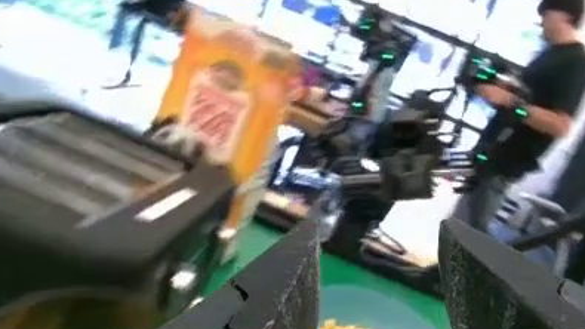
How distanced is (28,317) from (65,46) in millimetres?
4574

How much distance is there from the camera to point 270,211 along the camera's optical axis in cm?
86.9

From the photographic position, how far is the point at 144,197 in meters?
0.384

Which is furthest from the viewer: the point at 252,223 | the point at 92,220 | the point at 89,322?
the point at 252,223

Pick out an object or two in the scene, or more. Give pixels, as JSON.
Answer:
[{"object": "person", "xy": [547, 97]}]

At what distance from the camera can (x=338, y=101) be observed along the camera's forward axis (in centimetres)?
250.2

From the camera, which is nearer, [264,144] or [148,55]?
[264,144]

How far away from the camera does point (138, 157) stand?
0.472 m

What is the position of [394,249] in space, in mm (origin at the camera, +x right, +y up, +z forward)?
(187, -155, 861)

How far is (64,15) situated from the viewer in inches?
174.50

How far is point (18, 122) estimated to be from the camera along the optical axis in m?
0.449

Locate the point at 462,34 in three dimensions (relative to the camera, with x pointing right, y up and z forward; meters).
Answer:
(1.641, 1.248, 4.466)

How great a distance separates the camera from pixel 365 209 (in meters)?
0.820

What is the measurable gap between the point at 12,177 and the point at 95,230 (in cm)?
9.9

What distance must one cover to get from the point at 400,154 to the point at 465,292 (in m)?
0.568

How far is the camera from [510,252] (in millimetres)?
84

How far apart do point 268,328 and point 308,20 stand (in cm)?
470.2

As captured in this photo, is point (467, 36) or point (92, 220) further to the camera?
point (467, 36)
